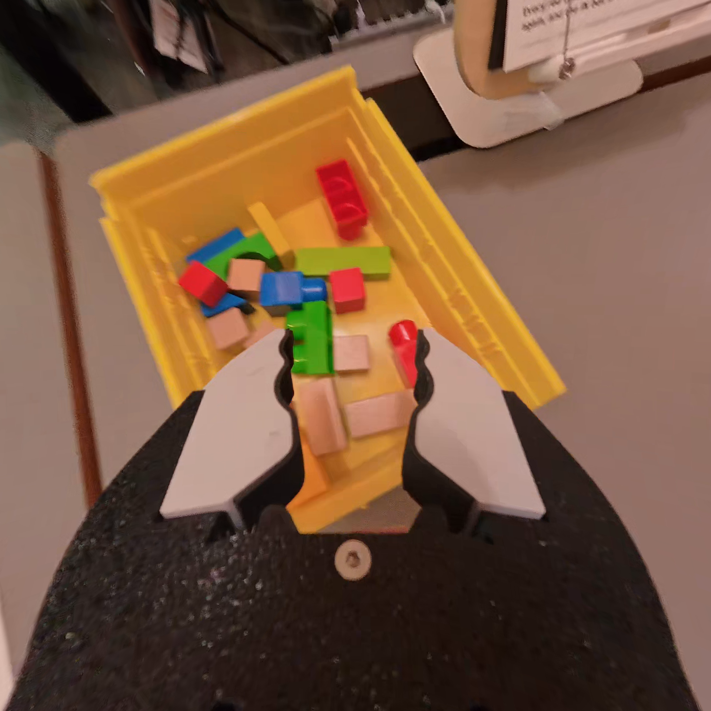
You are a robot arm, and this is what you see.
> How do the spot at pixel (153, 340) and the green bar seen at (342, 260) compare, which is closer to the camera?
The spot at pixel (153, 340)
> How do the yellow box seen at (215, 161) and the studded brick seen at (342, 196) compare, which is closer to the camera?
The yellow box
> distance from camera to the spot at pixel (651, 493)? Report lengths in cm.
About 25.9 cm
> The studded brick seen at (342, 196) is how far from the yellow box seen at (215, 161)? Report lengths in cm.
About 10.8 cm
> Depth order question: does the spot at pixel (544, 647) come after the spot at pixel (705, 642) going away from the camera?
No
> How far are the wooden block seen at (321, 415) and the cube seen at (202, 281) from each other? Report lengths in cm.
About 14.7 cm
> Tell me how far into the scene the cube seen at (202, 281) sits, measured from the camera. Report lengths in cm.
About 24.3 cm
